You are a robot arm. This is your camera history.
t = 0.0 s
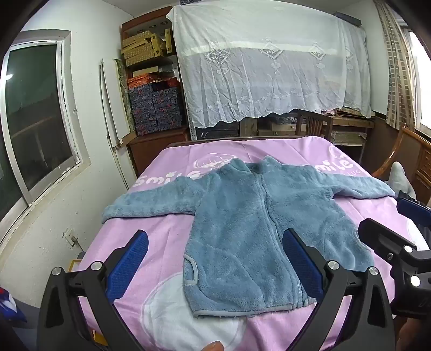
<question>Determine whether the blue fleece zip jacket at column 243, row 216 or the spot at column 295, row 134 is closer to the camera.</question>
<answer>the blue fleece zip jacket at column 243, row 216</answer>
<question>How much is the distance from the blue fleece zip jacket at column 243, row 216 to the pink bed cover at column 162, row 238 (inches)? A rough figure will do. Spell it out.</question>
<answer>seven inches</answer>
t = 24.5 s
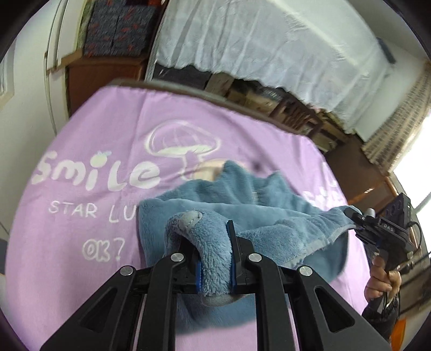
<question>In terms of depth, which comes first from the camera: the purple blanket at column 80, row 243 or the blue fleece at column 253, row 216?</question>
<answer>the purple blanket</answer>
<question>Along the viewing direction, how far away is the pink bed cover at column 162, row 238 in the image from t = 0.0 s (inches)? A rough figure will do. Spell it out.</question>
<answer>thirteen inches</answer>
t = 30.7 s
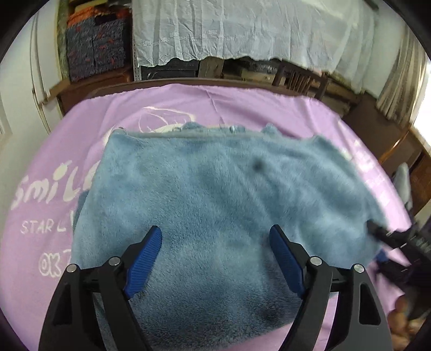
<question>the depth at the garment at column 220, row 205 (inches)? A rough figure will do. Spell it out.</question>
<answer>five inches</answer>
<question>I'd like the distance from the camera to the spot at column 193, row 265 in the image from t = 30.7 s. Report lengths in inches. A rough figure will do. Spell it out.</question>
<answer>four inches</answer>
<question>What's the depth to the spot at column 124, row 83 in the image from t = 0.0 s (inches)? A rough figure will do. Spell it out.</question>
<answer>forty-nine inches</answer>
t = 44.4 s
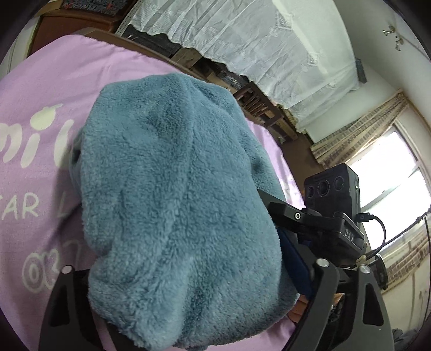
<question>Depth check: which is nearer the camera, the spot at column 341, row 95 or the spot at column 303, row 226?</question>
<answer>the spot at column 303, row 226</answer>
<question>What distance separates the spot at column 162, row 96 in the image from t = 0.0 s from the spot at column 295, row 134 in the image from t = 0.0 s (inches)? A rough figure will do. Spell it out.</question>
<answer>forty-nine inches</answer>
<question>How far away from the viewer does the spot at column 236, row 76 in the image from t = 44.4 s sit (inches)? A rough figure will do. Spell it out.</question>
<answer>forty-one inches</answer>
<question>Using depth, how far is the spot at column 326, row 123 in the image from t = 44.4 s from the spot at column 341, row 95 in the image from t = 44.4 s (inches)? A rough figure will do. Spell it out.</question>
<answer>fifteen inches</answer>
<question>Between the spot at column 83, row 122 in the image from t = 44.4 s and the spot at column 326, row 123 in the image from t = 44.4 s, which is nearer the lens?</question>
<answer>the spot at column 83, row 122 in the image from t = 44.4 s</answer>
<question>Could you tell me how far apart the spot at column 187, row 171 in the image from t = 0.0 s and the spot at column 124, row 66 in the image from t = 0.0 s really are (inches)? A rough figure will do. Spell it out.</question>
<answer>sixty inches</answer>
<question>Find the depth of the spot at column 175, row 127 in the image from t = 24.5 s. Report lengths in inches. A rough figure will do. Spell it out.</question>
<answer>fourteen inches</answer>
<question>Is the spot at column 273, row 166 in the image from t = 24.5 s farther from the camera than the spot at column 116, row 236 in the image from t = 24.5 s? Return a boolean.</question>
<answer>true</answer>
